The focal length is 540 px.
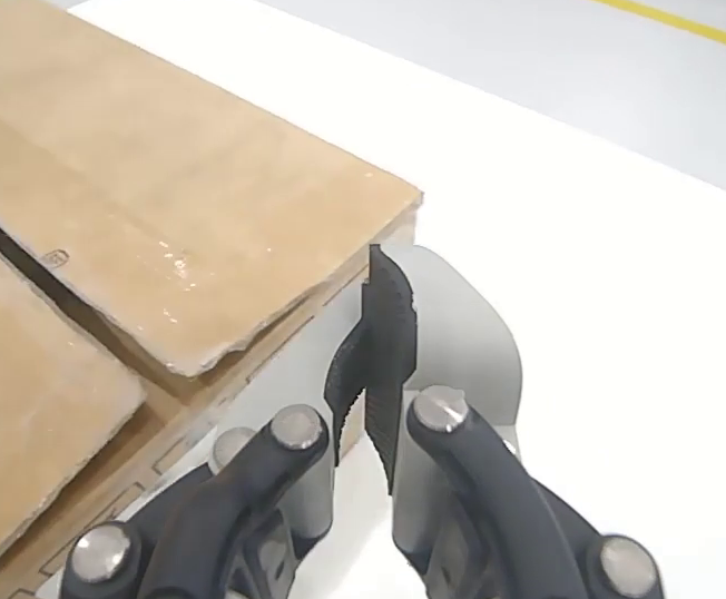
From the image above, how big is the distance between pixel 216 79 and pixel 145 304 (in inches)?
17.67

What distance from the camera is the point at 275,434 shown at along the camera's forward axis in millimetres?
84

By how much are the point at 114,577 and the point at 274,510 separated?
0.02 m

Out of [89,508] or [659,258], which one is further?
[659,258]

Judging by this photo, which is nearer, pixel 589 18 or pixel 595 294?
pixel 595 294

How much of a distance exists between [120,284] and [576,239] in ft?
1.11

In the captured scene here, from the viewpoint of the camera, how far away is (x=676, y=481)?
30.1 centimetres

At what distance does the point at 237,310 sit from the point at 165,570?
117 mm

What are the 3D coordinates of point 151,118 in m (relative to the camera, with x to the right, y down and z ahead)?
(-0.097, -0.081, 0.240)

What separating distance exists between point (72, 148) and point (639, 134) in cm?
156.8

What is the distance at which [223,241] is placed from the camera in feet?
0.64

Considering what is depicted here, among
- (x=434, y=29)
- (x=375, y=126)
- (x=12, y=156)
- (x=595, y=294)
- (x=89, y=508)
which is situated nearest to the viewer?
(x=89, y=508)

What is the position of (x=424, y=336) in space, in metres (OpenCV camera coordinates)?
(0.011, 0.007, 0.100)

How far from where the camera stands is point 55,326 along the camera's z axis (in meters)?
0.17

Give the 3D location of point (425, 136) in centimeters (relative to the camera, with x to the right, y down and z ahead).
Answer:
(5.4, -15.0, 49.1)

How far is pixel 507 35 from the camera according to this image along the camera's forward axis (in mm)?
1768

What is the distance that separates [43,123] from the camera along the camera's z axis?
23.7 cm

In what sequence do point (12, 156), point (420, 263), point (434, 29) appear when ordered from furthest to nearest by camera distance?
point (434, 29) → point (12, 156) → point (420, 263)

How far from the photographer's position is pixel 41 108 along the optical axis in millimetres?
245

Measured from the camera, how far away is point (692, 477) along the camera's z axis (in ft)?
0.99

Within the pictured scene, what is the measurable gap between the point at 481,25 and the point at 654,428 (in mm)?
1831

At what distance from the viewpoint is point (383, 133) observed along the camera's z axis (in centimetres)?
49.6
